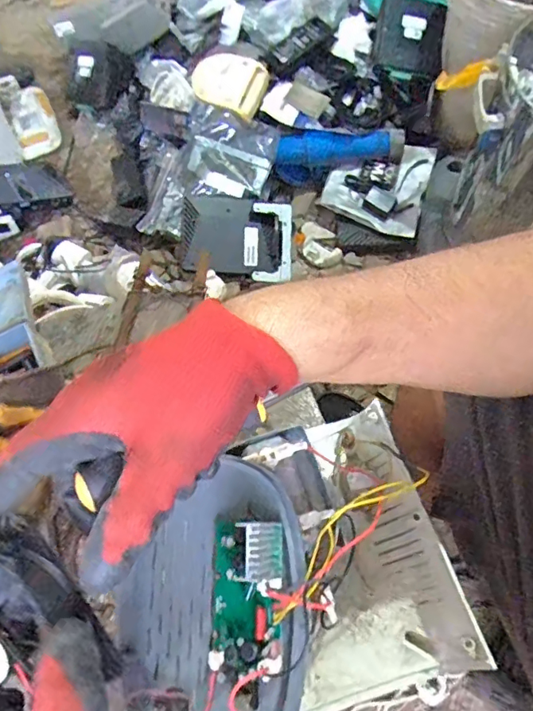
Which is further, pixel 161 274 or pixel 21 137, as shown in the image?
pixel 21 137

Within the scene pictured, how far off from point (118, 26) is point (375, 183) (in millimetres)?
705

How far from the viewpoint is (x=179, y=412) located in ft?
0.765

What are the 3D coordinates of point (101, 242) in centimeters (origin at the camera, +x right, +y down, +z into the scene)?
(-34.8, -23.7, 106.2)

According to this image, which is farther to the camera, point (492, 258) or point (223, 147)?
point (223, 147)

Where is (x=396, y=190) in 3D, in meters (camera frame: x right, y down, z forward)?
(0.265, -0.336, 1.027)

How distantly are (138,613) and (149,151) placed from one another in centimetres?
98.2

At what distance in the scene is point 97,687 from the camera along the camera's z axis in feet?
0.678

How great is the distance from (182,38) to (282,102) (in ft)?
1.069

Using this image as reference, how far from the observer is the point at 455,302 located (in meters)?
0.266

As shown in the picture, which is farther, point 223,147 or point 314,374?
point 223,147

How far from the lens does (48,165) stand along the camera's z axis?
116.2 centimetres

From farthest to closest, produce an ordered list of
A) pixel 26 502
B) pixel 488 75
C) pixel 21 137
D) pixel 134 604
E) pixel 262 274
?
pixel 21 137 > pixel 262 274 > pixel 488 75 > pixel 134 604 > pixel 26 502

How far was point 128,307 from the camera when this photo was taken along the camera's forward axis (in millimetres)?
554

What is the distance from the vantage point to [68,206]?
43.83 inches

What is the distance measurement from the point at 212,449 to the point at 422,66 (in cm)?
101.8

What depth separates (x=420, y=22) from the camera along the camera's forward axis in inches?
37.82

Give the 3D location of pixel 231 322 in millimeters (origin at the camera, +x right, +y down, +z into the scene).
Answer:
(-17, -16, 241)

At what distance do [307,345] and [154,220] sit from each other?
2.776 ft

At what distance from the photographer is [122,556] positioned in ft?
0.747

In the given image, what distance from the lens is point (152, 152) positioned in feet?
3.615

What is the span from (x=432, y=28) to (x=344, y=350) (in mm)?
973

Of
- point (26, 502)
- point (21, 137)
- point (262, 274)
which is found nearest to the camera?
point (26, 502)
